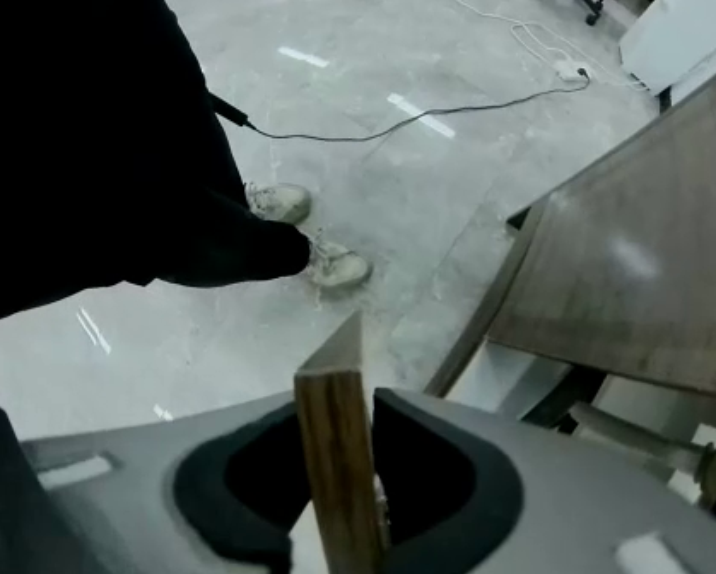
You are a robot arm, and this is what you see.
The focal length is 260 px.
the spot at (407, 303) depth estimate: 672 millimeters
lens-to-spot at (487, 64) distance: 685 millimeters
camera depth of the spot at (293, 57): 699 millimeters
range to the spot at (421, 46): 692 millimeters
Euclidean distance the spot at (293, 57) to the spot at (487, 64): 732 millimeters
